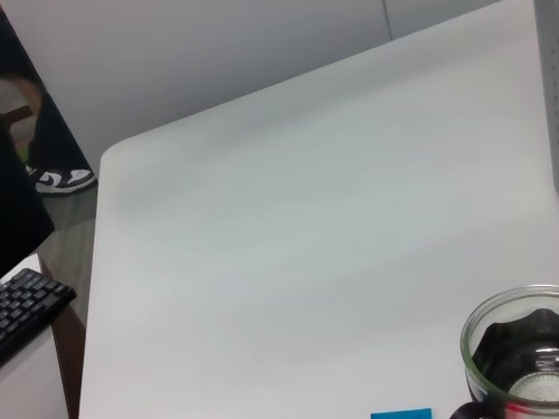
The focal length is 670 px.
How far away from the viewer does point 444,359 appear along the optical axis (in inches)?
15.30

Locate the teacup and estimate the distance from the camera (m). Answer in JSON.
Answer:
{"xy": [546, 370], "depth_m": 0.361}

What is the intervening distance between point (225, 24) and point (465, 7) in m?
0.27

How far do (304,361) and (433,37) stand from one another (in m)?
0.42

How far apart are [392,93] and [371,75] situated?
4.9 centimetres

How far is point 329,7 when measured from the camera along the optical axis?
0.74m

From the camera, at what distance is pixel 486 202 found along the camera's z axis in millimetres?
481

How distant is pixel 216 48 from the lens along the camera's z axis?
0.76 metres

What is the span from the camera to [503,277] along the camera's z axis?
0.42 meters

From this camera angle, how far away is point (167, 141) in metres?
0.70

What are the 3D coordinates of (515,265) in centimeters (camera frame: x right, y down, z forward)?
(14.8, 3.5, 42.8)

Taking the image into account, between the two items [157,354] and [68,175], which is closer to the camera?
[157,354]

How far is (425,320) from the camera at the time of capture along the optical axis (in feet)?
1.36

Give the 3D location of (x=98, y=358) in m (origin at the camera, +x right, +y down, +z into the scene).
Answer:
(-0.126, 0.104, 0.473)

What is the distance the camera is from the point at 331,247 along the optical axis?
49.2 cm

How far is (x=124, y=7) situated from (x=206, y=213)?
28.0 cm

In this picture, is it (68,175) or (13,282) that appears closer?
(13,282)

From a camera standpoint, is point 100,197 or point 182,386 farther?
point 100,197
